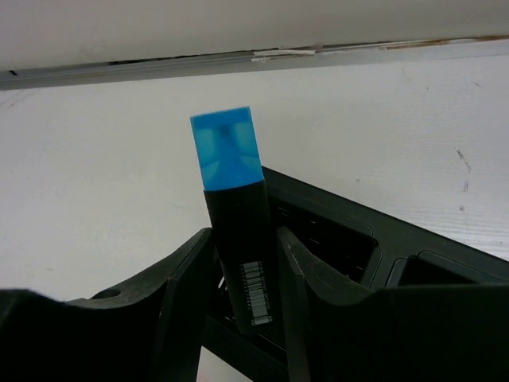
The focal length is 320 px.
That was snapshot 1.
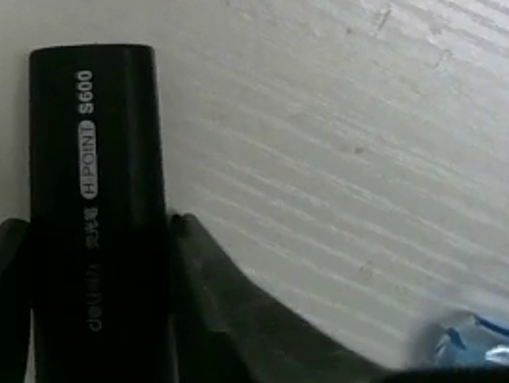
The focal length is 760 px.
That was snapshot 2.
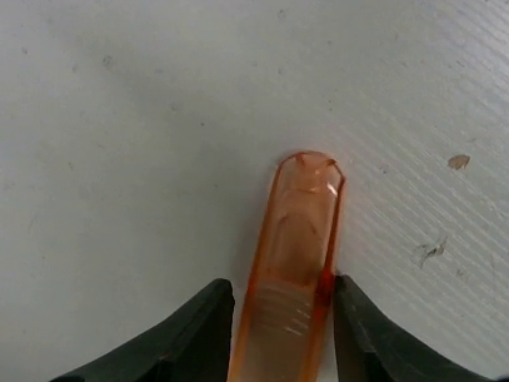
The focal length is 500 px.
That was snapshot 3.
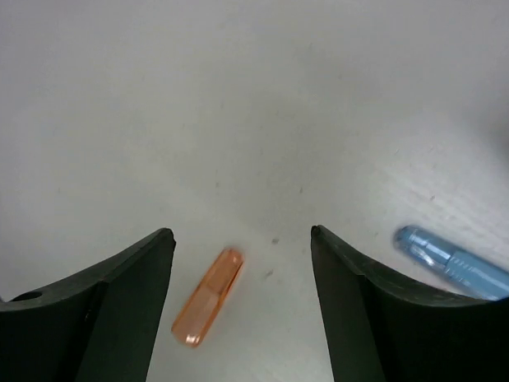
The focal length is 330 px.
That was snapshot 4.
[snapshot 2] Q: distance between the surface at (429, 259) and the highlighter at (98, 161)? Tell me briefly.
About 6.8 centimetres.
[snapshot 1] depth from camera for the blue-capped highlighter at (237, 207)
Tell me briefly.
13.3 centimetres.
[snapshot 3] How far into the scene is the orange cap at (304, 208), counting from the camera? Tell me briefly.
The orange cap at (304, 208) sits about 14.2 centimetres away.
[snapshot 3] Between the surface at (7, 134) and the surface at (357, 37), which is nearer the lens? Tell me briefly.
I'd say the surface at (357, 37).
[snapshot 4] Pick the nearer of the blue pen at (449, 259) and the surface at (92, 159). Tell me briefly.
The blue pen at (449, 259) is nearer.
